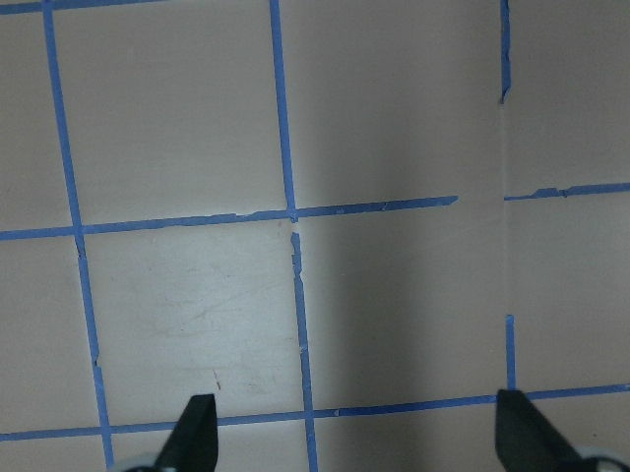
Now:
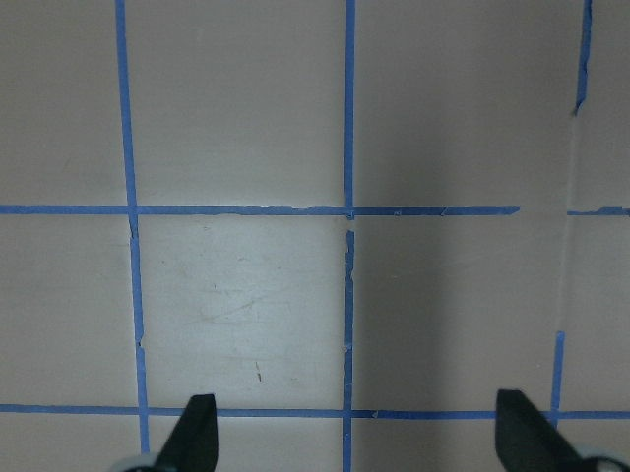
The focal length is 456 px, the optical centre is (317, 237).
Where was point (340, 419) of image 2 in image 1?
[302, 420]
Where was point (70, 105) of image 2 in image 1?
[7, 131]
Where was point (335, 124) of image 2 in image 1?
[270, 130]
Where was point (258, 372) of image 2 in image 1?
[217, 381]
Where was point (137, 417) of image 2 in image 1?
[100, 437]
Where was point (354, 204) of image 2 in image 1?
[297, 206]
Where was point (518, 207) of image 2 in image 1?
[456, 197]
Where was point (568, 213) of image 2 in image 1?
[505, 199]
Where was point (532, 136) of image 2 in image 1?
[462, 127]
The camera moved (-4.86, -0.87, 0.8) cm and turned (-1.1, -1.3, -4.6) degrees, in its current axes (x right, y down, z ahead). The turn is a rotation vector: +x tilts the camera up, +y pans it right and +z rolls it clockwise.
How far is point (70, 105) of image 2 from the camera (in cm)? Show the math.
In image 1: (7, 131)
Lens distortion: small
With the camera's turn undone = (7, 131) rotated by (1.1, 1.3, 4.6) degrees = (30, 99)
Parallax in x = 30 - 70 = -40 px
Pixels from centre = 30 - 317 = -287 px
Depth = (focal length · move right - pixels from centre · move ahead) / parallax = (456 · (-4.86) - (-287) · 0.8) / (-40) = (-2216.16 - (-229.6)) / (-40) = -1986.56 / (-40) = 49.7 cm
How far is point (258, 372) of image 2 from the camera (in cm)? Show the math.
In image 1: (217, 381)
Lens distortion: small
With the camera's turn undone = (217, 381) rotated by (1.1, 1.3, 4.6) degrees = (218, 363)
Parallax in x = 218 - 258 = -40 px
Pixels from centre = 218 - 317 = -99 px
Depth = (focal length · move right - pixels from centre · move ahead) / parallax = (456 · (-4.86) - (-99) · 0.8) / (-40) = (-2216.16 - (-79.2)) / (-40) = -2136.96 / (-40) = 53.4 cm
